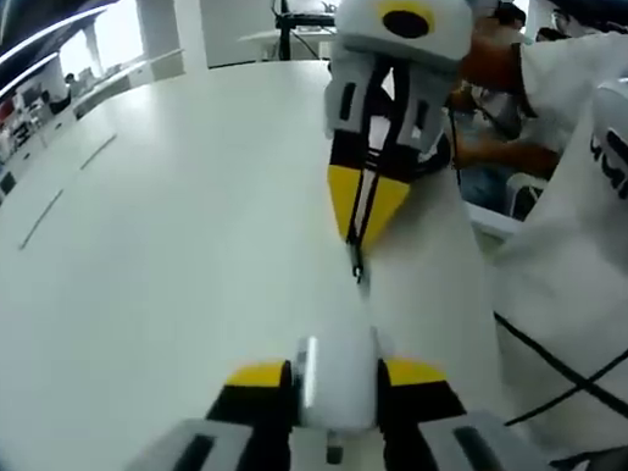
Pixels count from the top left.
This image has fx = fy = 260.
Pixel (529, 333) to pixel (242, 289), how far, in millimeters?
Roughly 275 mm
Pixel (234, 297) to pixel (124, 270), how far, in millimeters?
Roughly 110 mm
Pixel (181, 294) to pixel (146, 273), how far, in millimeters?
Roughly 42 mm
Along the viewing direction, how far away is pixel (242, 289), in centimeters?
Roughly 16.0 cm
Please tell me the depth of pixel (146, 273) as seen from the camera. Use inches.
Roughly 6.7 in
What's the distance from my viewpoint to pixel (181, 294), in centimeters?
Roughly 15.8 cm
